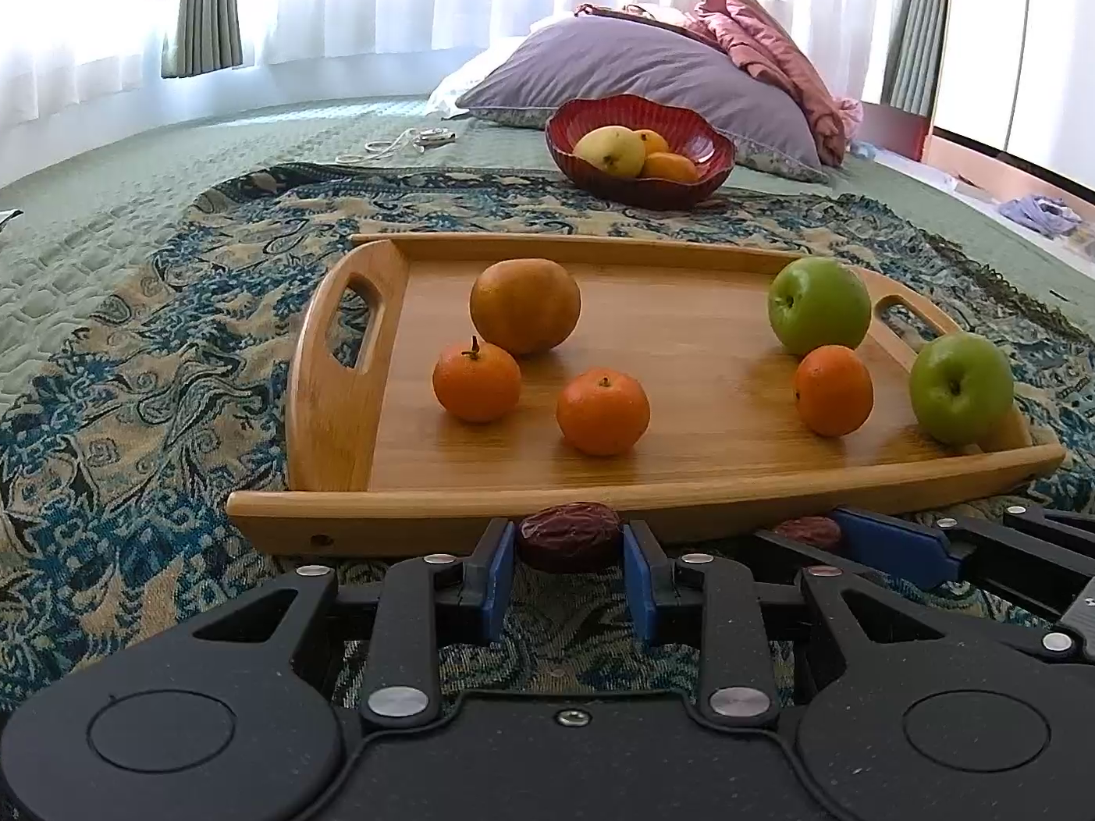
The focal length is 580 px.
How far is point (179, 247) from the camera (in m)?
0.40
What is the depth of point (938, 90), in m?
1.39
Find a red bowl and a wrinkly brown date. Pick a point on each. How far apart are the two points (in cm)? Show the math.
Red bowl: pixel (681, 127), depth ≈ 66.1 cm
Wrinkly brown date: pixel (577, 535), depth ≈ 14.4 cm
Gap in the image plane ≈ 38.7 cm
Depth gap = 66.1 - 14.4 = 51.7 cm
Total distance = √(gap in the image plane² + depth gap²) = √(38.7² + 51.7²) = 64.6 cm
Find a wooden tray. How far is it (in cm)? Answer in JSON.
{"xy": [386, 476], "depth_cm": 20.6}
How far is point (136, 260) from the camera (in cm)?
39.6
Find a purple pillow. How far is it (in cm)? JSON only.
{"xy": [581, 56], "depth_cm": 95.5}
